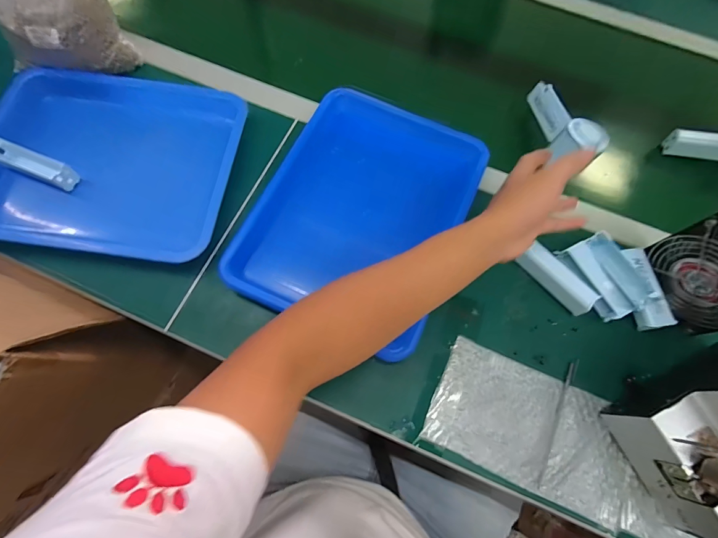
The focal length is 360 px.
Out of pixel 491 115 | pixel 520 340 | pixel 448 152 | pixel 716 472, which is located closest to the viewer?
pixel 716 472

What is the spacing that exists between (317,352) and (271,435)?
72mm

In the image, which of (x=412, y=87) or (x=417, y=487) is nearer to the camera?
(x=417, y=487)

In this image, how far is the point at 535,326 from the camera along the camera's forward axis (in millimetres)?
444

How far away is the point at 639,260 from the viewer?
1.478ft

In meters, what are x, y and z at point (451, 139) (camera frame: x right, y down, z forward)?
(0.129, -0.182, 0.497)

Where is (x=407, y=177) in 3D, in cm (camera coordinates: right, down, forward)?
(6.8, -12.9, 50.1)

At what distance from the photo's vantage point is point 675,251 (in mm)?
418

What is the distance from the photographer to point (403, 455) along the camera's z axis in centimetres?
52.5

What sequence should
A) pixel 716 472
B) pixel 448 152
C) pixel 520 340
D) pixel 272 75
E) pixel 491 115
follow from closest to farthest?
pixel 716 472 → pixel 520 340 → pixel 448 152 → pixel 491 115 → pixel 272 75

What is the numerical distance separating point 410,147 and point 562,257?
25.2 centimetres

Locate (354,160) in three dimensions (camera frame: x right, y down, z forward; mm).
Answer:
(-6, -151, 494)

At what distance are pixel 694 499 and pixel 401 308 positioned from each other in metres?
0.323

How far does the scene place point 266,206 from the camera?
1.496 ft

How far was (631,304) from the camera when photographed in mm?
424

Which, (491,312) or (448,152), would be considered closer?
(491,312)

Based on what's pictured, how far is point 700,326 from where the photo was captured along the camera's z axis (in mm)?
428

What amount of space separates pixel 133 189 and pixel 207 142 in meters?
0.143

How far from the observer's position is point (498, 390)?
414 millimetres

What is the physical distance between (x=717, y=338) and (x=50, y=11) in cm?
91.4

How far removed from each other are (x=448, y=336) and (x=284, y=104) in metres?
0.528

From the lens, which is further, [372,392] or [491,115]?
[491,115]

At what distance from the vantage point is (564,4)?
2.598ft
